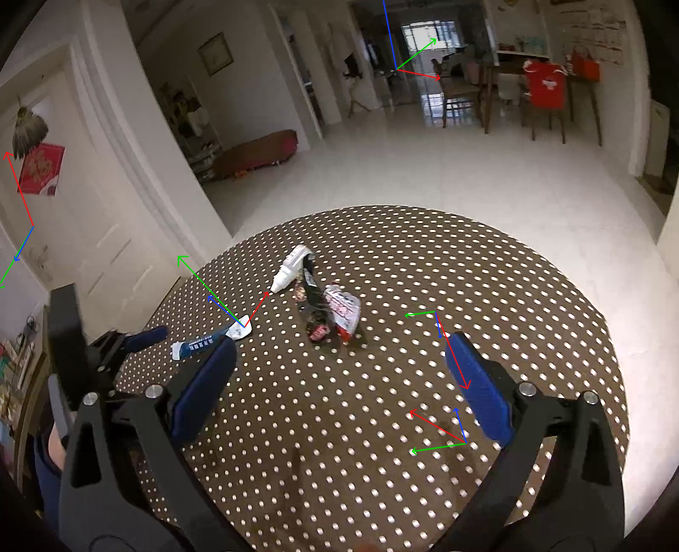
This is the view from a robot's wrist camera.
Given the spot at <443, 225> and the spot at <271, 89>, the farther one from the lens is the spot at <271, 89>.
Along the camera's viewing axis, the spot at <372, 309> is 21 centimetres out.
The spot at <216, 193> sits 288 centimetres from the camera.
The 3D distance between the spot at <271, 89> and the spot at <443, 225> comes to 302 centimetres.
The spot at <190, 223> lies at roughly 149 centimetres from the camera.
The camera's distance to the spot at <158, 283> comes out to 153 centimetres.
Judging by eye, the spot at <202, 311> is 27 centimetres from the camera.
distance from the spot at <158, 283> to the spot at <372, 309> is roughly 188 centimetres
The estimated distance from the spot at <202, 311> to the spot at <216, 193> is 308 centimetres.
